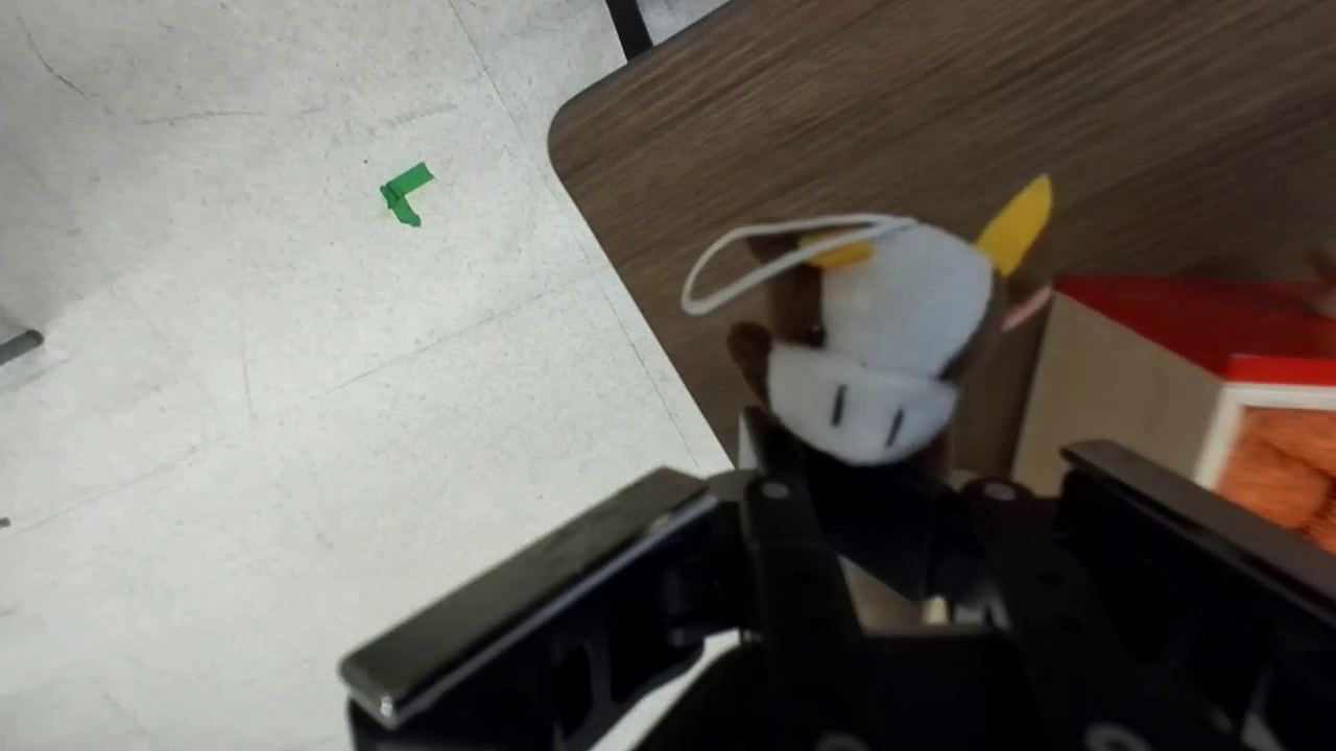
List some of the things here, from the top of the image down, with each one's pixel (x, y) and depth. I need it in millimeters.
1. green tape: [395, 192], 981 mm
2. red and white box: [1175, 372], 191 mm

